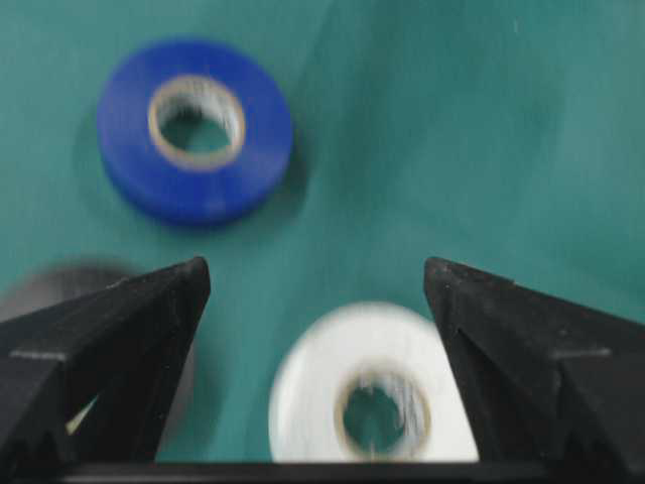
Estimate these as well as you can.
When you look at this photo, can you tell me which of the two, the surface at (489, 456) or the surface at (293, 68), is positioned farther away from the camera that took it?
The surface at (293, 68)
